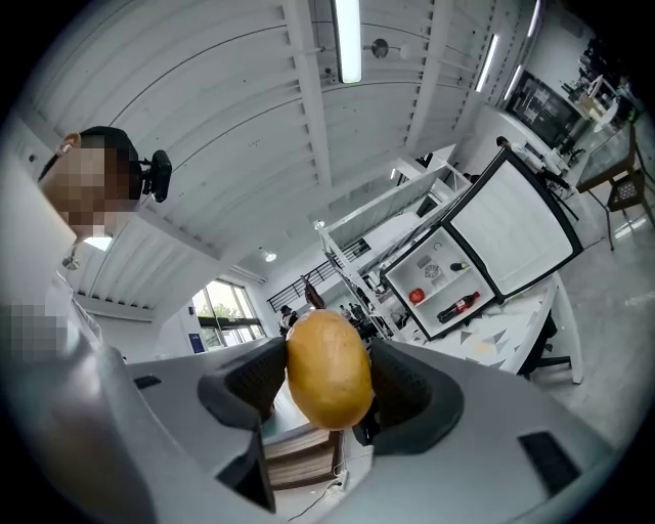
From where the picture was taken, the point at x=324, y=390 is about 8 cm away.
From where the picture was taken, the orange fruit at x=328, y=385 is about 9 cm away.
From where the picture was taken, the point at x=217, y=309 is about 396 cm away.
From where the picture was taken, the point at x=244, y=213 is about 180 cm away.
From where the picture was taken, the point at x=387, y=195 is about 141 cm away.
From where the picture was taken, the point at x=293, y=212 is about 208 cm away.
